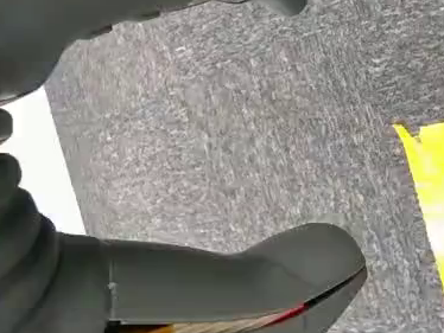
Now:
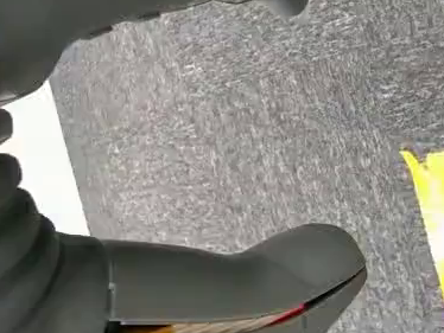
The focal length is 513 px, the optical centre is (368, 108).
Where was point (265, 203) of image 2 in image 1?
[258, 184]
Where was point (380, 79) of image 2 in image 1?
[371, 53]
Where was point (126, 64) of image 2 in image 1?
[116, 49]
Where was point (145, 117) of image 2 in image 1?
[136, 103]
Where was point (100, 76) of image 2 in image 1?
[90, 63]
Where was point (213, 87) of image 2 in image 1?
[203, 68]
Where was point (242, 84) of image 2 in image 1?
[233, 64]
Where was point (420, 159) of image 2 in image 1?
[413, 132]
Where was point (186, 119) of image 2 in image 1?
[178, 102]
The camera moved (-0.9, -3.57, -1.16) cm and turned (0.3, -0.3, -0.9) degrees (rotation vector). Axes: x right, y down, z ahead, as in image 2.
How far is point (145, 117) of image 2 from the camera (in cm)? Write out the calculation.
In image 1: (136, 103)
Lens distortion: small
Without the rotation = (136, 103) rotated by (-0.3, 0.3, 0.9) degrees = (139, 102)
Shift in y = 102 - 117 = -15 px
Pixels from centre = 102 - 108 = -6 px
Depth = (focal length * move down - pixels from centre * move ahead) / shift = (513 * (-3.57) - (-6) * (-1.16)) / (-15) = (-1831.41 - 6.96) / (-15) = -1838.37 / (-15) = 122.6 cm
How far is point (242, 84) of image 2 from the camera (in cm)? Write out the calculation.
In image 1: (233, 64)
Lens distortion: small
Without the rotation = (233, 64) rotated by (-0.3, 0.3, 0.9) degrees = (237, 65)
Shift in y = 65 - 84 = -19 px
Pixels from centre = 65 - 108 = -43 px
Depth = (focal length * move down - pixels from centre * move ahead) / shift = (513 * (-3.57) - (-43) * (-1.16)) / (-19) = (-1831.41 - 49.88) / (-19) = -1881.29 / (-19) = 99.0 cm
